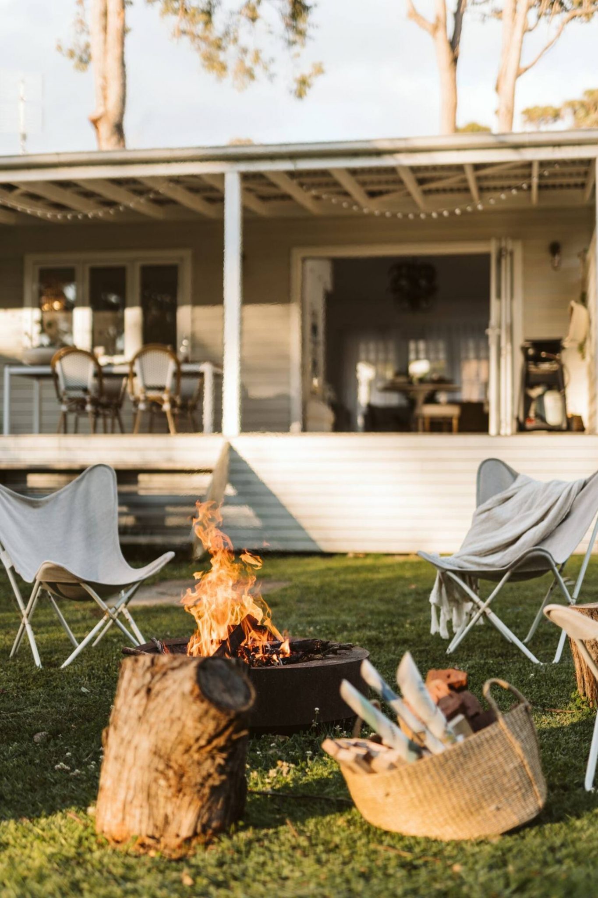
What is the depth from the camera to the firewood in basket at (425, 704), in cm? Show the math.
Edges: (401, 660), (448, 745)
Actual span across the line of sight: about 20.0 cm
Span in the image = sqrt((448 - 401)^2 + (745 - 660)^2) = 97 px
Focal length: about 1020 px
Distance = focal length * actual span / span in the image = 1020 * 20.0 / 97 = 210.3 cm
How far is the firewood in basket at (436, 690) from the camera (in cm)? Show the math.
Edges: (426, 680), (438, 704)
Actual span across the line of sight: about 6.0 cm
Span in the image = sqrt((438 - 426)^2 + (704 - 680)^2) = 27 px
Distance = focal length * actual span / span in the image = 1020 * 6.0 / 27 = 226.7 cm
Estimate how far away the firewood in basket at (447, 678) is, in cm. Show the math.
Edges: (426, 675), (467, 683)
Actual span across the line of sight: about 9.5 cm
Span in the image = sqrt((467 - 426)^2 + (683 - 675)^2) = 42 px
Distance = focal length * actual span / span in the image = 1020 * 9.5 / 42 = 230.7 cm
